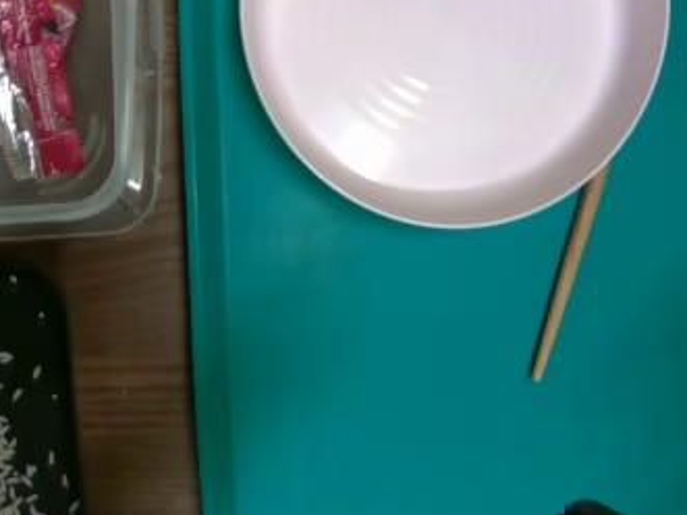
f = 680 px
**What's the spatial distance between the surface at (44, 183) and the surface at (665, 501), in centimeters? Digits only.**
33.0

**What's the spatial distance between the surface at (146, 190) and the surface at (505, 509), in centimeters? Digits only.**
22.9

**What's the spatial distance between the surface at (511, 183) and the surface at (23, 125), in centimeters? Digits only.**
21.1

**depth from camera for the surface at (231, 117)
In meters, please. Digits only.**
0.300

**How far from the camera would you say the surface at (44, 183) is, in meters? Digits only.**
0.260

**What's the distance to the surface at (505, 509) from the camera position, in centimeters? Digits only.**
33.6

